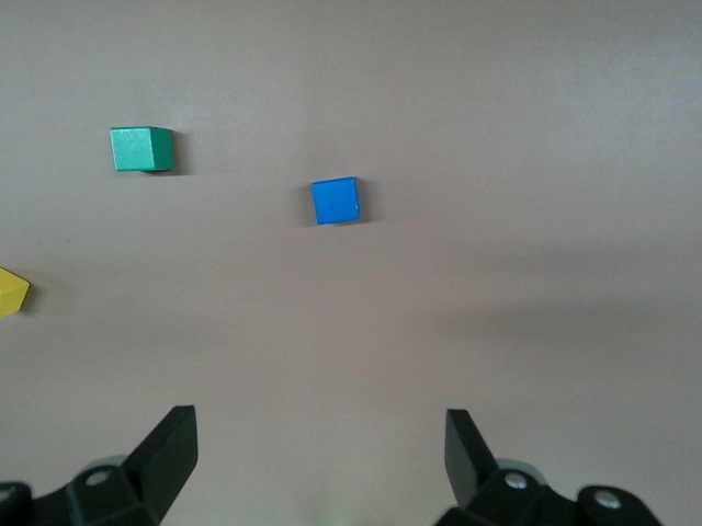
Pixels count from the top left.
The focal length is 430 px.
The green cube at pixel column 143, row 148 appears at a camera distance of 490 mm.
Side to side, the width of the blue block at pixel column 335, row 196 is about 52 mm.
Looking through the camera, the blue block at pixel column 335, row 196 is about 502 mm away.
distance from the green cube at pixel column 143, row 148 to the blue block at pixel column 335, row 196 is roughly 230 mm
